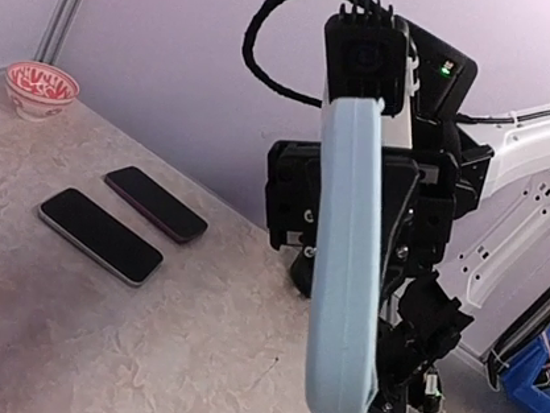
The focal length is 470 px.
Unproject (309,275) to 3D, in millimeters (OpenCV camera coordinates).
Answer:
(48, 95, 641)

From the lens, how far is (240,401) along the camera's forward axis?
42.6 cm

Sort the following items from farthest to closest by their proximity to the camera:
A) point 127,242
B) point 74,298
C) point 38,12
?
1. point 38,12
2. point 127,242
3. point 74,298

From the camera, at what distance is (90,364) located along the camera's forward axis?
364 mm

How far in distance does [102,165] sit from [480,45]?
0.58 meters

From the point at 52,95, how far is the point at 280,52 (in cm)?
35.9

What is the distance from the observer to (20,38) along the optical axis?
27.77 inches

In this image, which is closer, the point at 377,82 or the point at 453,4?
the point at 377,82

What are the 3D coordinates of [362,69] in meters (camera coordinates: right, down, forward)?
(0.038, -0.060, 0.195)

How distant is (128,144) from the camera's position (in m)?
0.71

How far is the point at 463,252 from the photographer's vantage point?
0.52m

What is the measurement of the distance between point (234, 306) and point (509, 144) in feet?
1.15

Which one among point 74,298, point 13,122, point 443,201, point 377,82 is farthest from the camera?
point 13,122

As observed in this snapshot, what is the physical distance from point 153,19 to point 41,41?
231 mm

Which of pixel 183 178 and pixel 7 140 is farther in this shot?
pixel 183 178

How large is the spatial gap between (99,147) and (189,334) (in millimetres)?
337

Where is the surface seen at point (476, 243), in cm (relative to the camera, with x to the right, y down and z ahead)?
(24.0, 4.1, 51.9)

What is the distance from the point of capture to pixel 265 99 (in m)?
0.74

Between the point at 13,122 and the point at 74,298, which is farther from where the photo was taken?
the point at 13,122

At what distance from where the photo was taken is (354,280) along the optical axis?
0.09m

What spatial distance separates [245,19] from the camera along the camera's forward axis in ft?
2.32

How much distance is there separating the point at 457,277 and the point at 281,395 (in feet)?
0.80

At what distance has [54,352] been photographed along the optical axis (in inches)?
13.87
